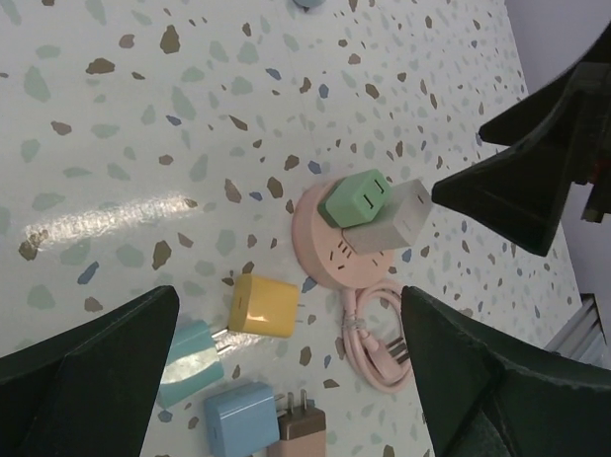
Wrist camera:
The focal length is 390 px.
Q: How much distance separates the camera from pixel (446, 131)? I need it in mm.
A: 495mm
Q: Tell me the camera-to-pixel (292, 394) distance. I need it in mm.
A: 312mm
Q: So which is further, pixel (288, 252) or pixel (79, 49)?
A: Pixel (288, 252)
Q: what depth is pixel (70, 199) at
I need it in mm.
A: 240mm
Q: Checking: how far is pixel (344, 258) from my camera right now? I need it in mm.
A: 327mm
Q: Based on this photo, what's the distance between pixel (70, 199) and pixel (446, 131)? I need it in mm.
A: 430mm
